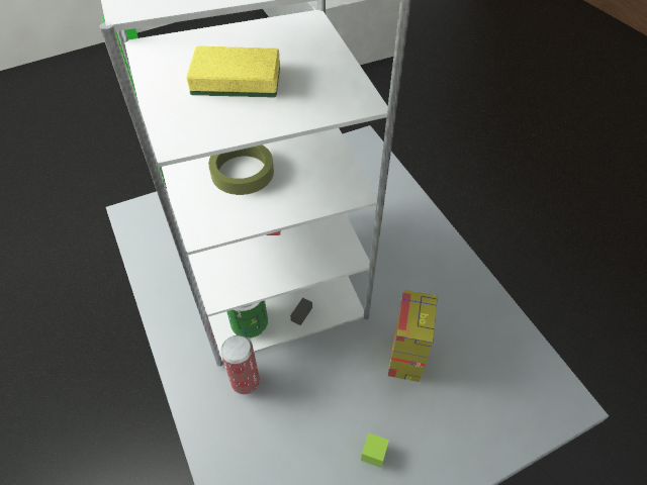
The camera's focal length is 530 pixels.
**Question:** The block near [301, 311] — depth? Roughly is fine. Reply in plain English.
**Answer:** It's roughly 107 centimeters from the lens.

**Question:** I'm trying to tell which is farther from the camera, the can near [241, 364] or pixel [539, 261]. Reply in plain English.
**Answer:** That would be pixel [539, 261].

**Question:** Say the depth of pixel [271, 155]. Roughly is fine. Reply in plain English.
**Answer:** It's 85 centimeters away.

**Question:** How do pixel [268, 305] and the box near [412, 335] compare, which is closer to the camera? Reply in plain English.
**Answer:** It's the box near [412, 335].

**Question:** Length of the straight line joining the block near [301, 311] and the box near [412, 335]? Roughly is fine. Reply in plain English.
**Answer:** Straight line: 27 centimeters.

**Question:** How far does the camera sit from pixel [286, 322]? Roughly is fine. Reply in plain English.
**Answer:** The depth is 107 centimeters.

